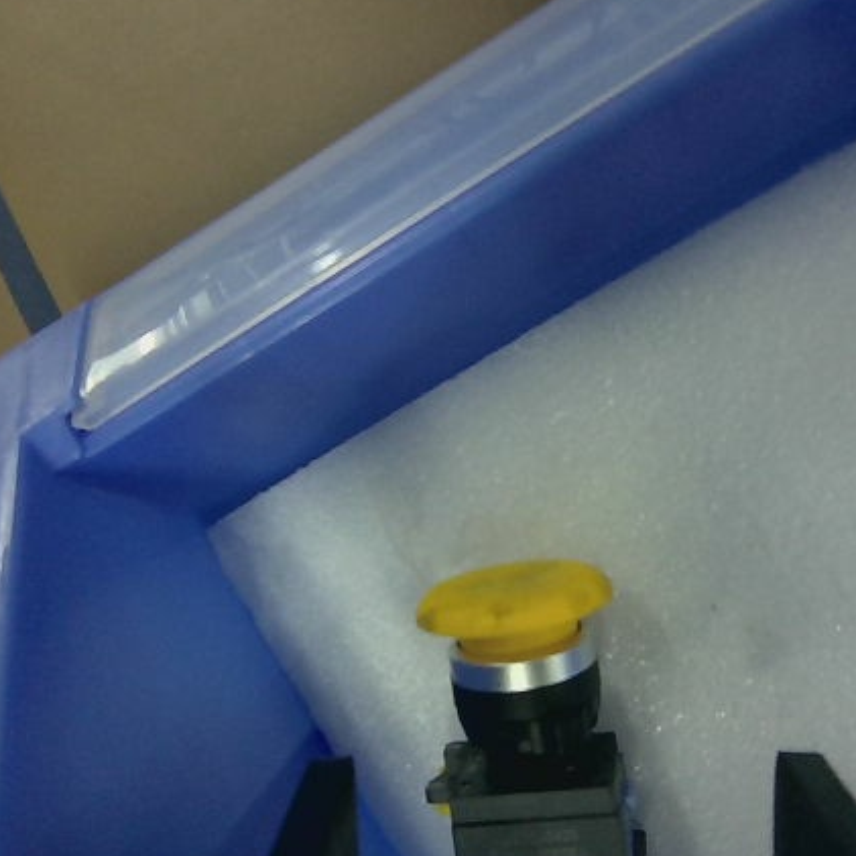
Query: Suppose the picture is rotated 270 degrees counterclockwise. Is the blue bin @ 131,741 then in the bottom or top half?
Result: top
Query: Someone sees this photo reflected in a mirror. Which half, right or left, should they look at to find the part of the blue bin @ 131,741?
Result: right
